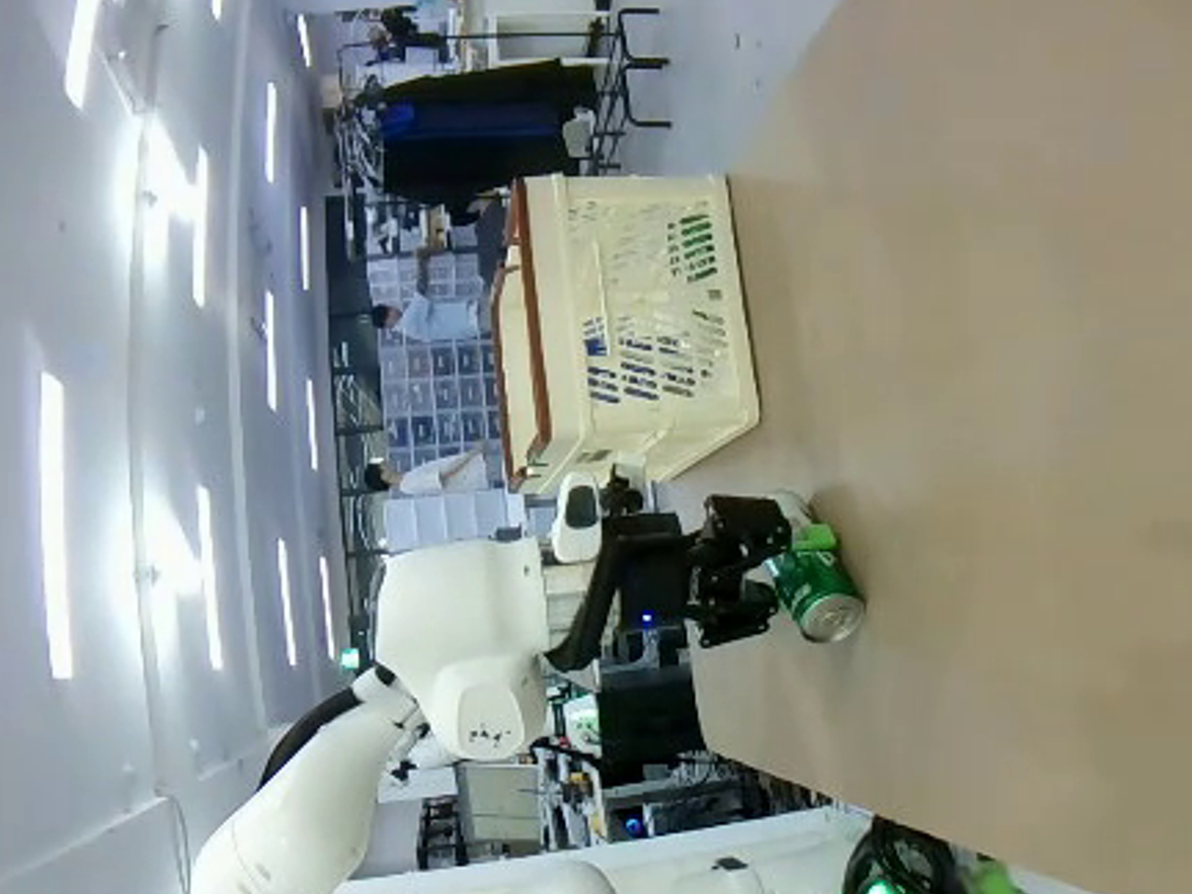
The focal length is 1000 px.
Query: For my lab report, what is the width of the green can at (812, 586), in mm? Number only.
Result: 53
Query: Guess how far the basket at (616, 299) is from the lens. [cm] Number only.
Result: 88.0
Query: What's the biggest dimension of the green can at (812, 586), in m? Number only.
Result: 0.076
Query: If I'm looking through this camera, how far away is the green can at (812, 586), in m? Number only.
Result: 0.737
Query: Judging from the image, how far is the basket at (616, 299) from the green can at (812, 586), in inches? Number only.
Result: 13.2
